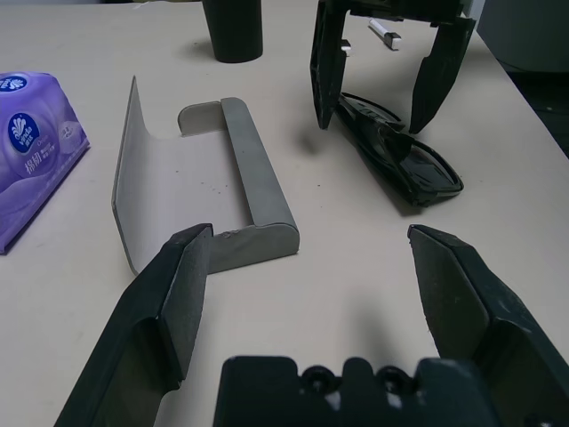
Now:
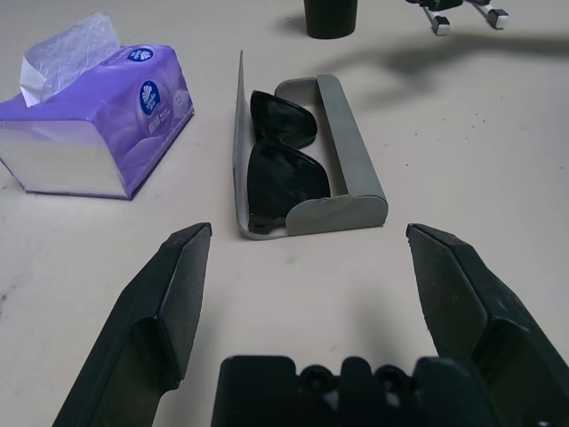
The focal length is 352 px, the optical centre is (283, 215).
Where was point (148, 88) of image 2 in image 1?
[21, 121]
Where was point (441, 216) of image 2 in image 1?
[355, 237]
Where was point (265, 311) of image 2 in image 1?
hidden
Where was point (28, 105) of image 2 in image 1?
out of view
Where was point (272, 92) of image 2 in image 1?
[175, 118]
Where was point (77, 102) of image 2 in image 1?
out of view
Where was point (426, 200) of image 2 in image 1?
[339, 221]
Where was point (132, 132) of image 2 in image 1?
[1, 173]
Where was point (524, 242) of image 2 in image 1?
hidden
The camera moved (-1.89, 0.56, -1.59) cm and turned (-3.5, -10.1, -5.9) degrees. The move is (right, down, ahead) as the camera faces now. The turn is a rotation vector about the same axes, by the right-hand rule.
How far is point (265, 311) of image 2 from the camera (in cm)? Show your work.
In image 1: hidden, so can't triangulate
Depth ≈ 17.2 cm
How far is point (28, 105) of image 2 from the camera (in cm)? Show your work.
In image 1: out of view, so can't triangulate
Depth ≈ 22.7 cm
